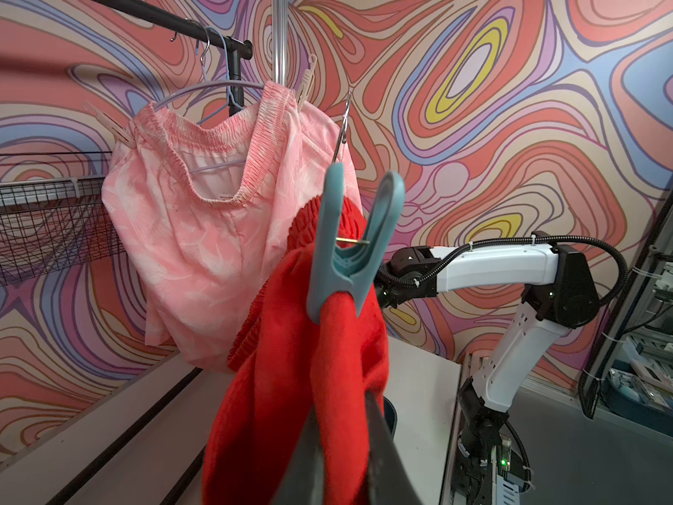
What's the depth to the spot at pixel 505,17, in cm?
Close to 59.8 centimeters.

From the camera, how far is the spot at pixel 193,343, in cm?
Approximately 50.8 centimeters.

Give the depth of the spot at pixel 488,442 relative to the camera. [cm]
Estimated at 54.3 centimeters.

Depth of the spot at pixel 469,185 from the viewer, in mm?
The camera is 729 millimeters from the spot at pixel 469,185.

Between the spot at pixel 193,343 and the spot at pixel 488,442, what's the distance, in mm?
Around 582 millimeters, point to point.

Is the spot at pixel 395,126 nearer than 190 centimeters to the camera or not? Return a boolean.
true

